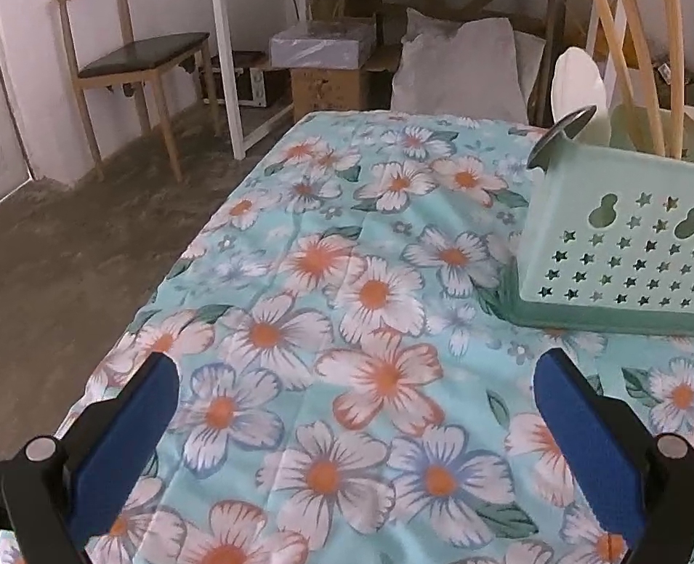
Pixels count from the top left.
(1) At what distance from the camera does the spot at pixel x=559, y=541 appear?
A: 67cm
B: 17cm
C: 131cm
D: 34cm
Solution: B: 17cm
(2) Is the spot at pixel x=222, y=497 further back in the scene than the spot at pixel x=328, y=272?
A: Yes
B: No
Solution: B: No
(3) I'd like to know the distance between the spot at pixel x=328, y=272 and the spot at pixel x=222, y=497.
A: 31cm
B: 16cm
C: 8cm
D: 4cm
Solution: B: 16cm
(4) Depth estimate for the spot at pixel x=676, y=328, please.
A: 54cm
B: 26cm
Solution: B: 26cm
